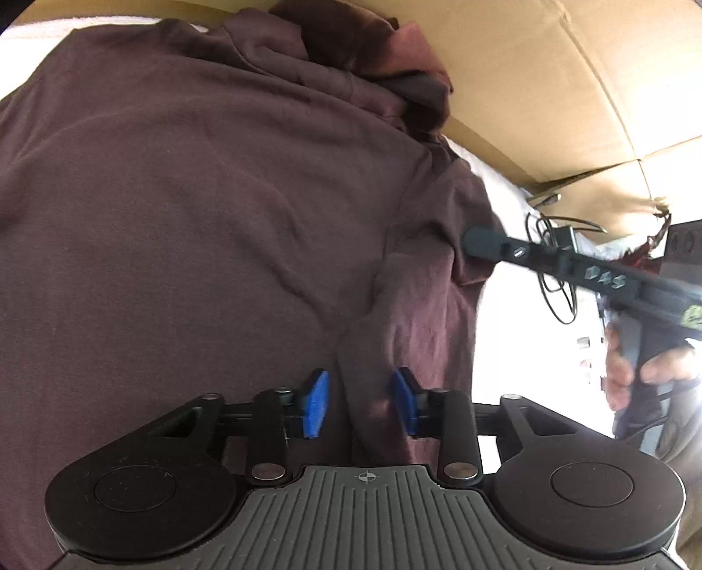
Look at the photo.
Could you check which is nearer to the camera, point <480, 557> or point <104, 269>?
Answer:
point <480, 557>
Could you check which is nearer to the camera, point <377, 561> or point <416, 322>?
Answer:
point <377, 561>
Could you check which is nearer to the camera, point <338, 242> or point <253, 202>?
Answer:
point <253, 202>
